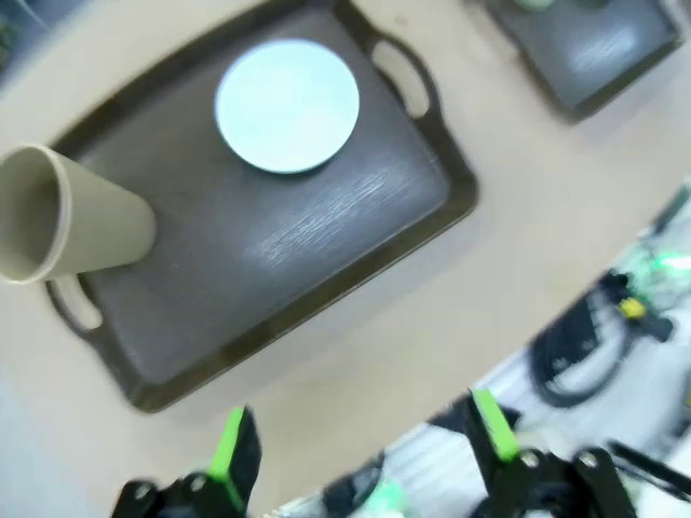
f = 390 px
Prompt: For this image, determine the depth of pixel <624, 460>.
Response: about 425 millimetres

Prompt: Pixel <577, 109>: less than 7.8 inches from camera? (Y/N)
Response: N

